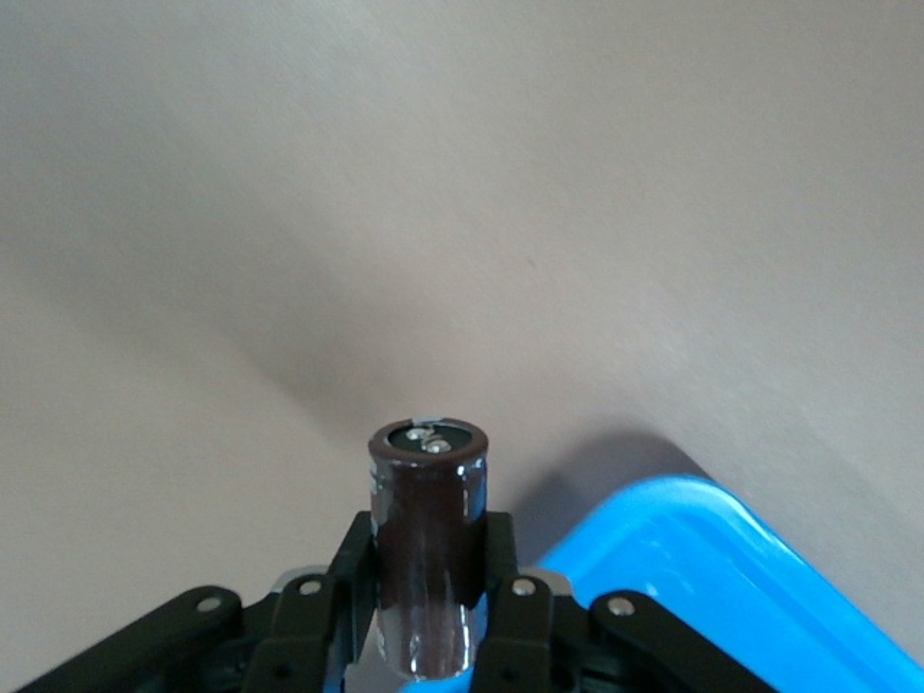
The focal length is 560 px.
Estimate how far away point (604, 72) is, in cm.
21.2
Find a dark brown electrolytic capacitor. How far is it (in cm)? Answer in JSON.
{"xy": [428, 543], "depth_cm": 13.4}
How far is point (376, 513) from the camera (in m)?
0.141
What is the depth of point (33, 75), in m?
0.218
